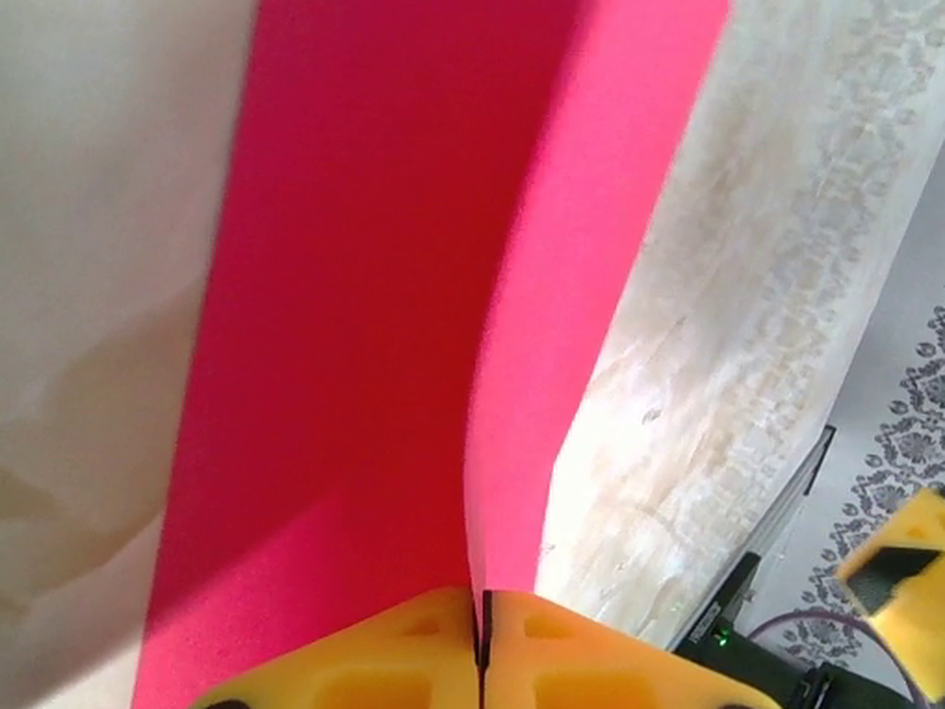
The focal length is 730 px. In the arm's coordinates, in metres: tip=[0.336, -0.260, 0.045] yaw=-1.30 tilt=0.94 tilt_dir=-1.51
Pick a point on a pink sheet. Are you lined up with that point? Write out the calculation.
Pink sheet: at (455, 90)
Where the gripper would land if it went straight down: (344, 534)
Error right in the picture: about 0.026 m
Error up in the picture: about 0.057 m
Picture right, in the arm's axes = (cos(yaw), sin(yaw)) = (cos(-1.30), sin(-1.30)) = (0.267, -0.964)
Picture up, in the arm's axes = (-sin(yaw), cos(yaw)) = (0.964, 0.267)
Move = error right * picture right + error up * picture up = 0.026 * (0.267, -0.964) + 0.057 * (0.964, 0.267) = (0.062, -0.010) m
Target = tip + move = (0.336, -0.260) + (0.062, -0.010) = (0.398, -0.270) m
Length of the move = sqrt(0.062^2 + (-0.010)^2) = 0.063 m
Lined up (within 0.02 m)? 0.063 >= 0.02, so no
